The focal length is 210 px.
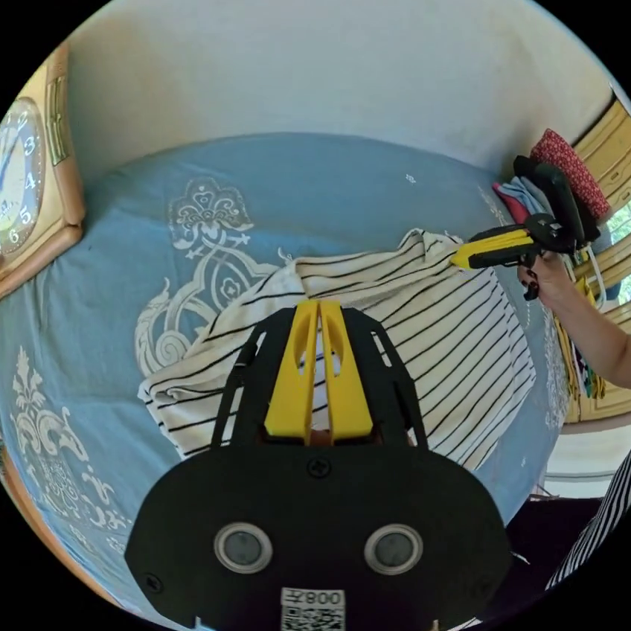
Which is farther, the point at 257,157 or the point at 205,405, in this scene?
the point at 257,157

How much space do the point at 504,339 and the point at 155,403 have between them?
53.9 centimetres

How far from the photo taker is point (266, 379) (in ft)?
0.254

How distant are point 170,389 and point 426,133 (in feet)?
2.514

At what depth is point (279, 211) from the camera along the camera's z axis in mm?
263

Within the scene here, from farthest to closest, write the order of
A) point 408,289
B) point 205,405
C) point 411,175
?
point 411,175 > point 408,289 > point 205,405

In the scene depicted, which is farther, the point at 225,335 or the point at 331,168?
the point at 331,168

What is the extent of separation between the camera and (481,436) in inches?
9.54

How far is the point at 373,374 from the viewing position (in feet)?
0.260

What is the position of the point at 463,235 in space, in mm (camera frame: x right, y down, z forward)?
(322, -171, 363)

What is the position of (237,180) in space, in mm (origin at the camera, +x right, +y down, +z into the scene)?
(-118, -201, 262)

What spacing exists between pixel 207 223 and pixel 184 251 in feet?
0.157

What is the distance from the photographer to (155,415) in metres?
0.148

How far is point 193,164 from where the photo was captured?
9.86 inches

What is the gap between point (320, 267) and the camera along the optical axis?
25.1 cm

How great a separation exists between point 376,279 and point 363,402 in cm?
21.9

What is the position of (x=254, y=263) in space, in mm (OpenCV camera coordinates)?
(-72, -61, 238)

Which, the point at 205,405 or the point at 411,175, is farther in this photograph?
the point at 411,175

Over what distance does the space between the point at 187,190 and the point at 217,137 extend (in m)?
0.150

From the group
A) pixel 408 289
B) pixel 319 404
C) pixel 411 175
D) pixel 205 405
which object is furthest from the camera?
pixel 411 175

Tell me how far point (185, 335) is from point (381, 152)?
1.679ft

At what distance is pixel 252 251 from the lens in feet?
0.789

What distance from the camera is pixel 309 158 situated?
30.7 centimetres
